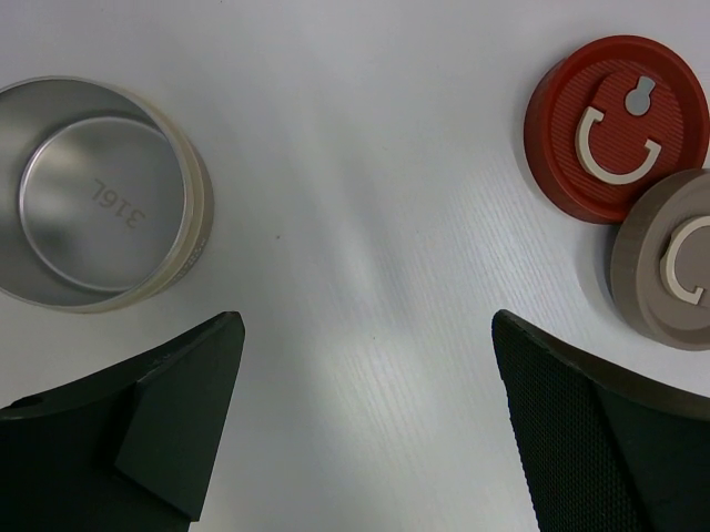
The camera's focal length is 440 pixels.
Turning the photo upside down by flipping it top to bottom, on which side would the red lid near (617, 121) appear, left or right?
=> right
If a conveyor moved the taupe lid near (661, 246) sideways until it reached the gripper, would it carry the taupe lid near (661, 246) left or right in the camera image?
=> left
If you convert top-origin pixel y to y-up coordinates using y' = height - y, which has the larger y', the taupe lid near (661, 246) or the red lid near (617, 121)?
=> the red lid
